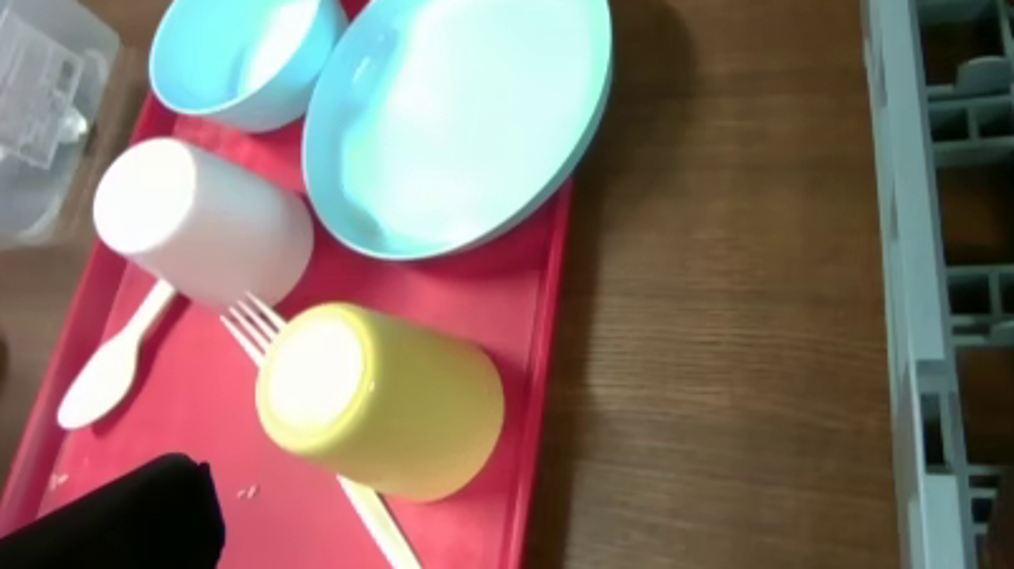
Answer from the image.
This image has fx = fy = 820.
The width of the yellow cup near (378, 388) is 2.4 inches.
From the camera's viewpoint, the farther of the yellow cup near (378, 388) and the light-blue bowl near (254, 24) is the light-blue bowl.
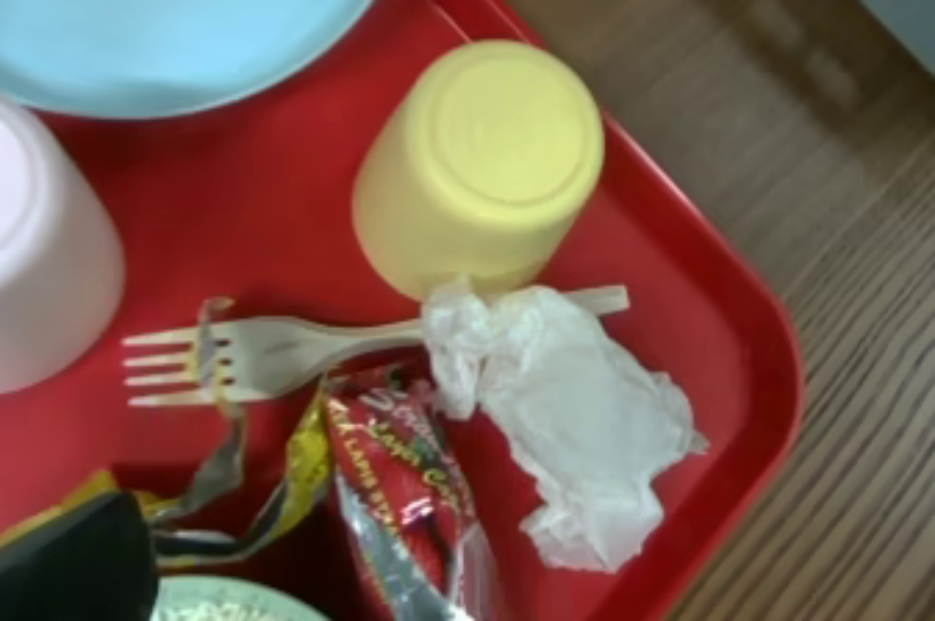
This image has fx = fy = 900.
From the camera's viewpoint, the farther of the red tray near (220, 184) and the yellow cup near (478, 173) is the red tray.
